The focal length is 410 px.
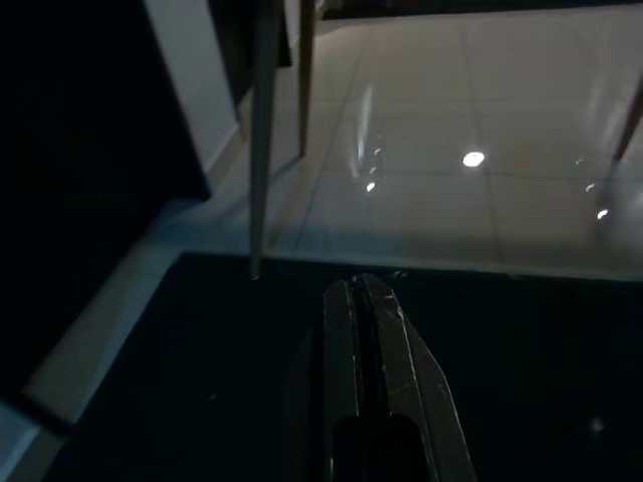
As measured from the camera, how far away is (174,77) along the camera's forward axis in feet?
3.687

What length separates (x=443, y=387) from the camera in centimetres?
7.5

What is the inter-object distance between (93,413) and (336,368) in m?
1.034

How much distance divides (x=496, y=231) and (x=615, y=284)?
302mm

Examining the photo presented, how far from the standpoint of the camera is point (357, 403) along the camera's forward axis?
2.73 inches

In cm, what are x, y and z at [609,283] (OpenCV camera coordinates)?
(67.6, 10.6, 98.4)

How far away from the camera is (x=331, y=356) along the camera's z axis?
76 mm

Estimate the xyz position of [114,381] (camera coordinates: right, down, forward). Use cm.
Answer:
(-48.8, 32.5, 94.1)

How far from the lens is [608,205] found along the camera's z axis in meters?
1.180

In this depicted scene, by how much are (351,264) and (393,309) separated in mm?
1020

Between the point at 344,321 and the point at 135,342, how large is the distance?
105.7cm

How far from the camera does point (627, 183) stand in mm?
1238

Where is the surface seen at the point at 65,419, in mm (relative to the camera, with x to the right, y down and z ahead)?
(-568, 391, 892)

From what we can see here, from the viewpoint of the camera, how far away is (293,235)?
1.212m

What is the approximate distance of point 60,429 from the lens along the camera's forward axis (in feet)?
2.836

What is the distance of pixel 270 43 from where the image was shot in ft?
2.513
